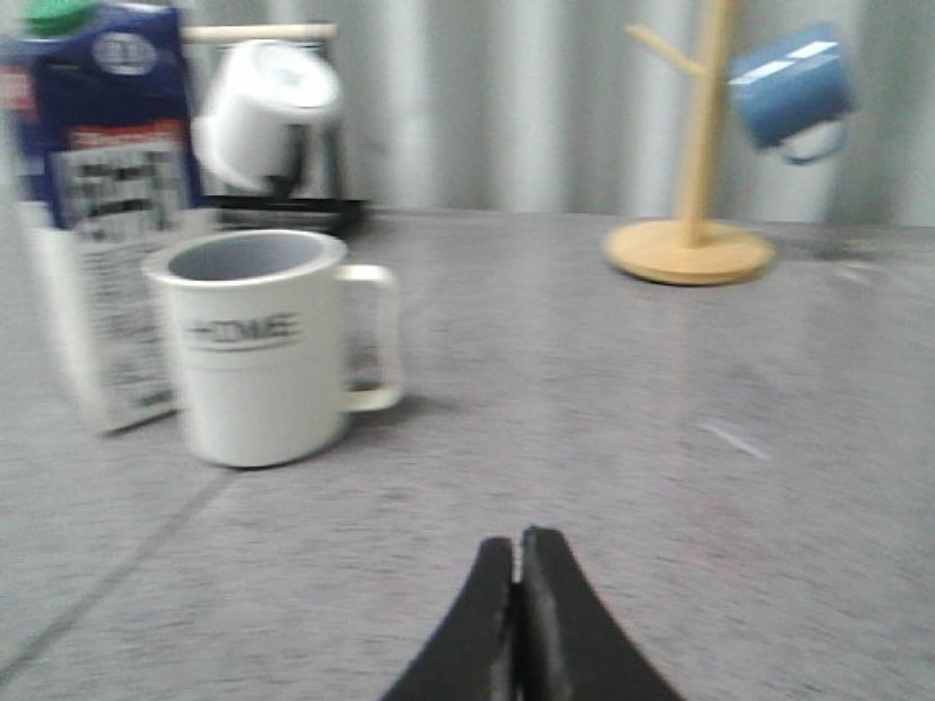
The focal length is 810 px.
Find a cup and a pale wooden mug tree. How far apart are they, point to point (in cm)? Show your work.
Cup: at (250, 302), depth ≈ 34.9 cm
Pale wooden mug tree: at (686, 250), depth ≈ 63.0 cm
Difference across the image ≈ 25.5 cm
Depth difference = 63.0 − 34.9 = 28.1 cm
Distance = √(difference across the image² + depth difference²) = √(25.5² + 28.1²) = 37.9 cm
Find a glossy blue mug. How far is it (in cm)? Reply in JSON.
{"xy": [789, 86], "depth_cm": 53.9}
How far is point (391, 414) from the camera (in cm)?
43.5
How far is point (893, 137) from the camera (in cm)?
71.2
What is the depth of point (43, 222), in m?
0.378
